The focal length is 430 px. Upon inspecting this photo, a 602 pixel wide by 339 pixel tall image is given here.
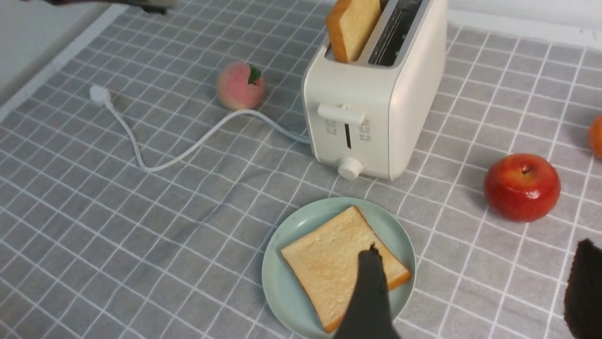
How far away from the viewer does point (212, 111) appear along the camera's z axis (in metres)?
0.742

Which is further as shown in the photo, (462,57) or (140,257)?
(462,57)

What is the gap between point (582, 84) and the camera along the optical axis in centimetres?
62.2

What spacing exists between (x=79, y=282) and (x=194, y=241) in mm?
169

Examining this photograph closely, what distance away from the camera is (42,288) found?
598mm

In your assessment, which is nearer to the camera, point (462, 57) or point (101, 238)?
point (101, 238)

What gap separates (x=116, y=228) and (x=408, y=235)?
42.3cm

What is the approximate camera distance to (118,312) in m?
0.553

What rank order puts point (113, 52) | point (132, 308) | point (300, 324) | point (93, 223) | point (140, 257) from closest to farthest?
point (300, 324)
point (132, 308)
point (140, 257)
point (93, 223)
point (113, 52)

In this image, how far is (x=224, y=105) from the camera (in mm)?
747

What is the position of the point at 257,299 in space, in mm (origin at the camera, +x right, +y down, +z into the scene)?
(-65, 151, 527)

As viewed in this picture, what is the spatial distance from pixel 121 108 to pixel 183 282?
1.308ft

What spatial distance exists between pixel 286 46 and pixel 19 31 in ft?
1.970

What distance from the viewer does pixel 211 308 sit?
533 millimetres

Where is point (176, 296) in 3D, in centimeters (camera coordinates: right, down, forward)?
(-17.2, 15.3, 55.0)

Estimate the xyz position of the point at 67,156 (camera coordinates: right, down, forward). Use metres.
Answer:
(-0.423, -0.037, 0.749)

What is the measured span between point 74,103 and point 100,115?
0.274 ft

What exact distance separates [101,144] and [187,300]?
36.0 cm

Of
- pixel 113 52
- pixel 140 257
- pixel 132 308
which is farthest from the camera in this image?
pixel 113 52

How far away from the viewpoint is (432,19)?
51.5 centimetres

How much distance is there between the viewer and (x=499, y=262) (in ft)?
1.628

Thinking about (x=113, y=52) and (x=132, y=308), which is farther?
(x=113, y=52)

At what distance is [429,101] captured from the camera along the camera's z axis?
1.908 ft
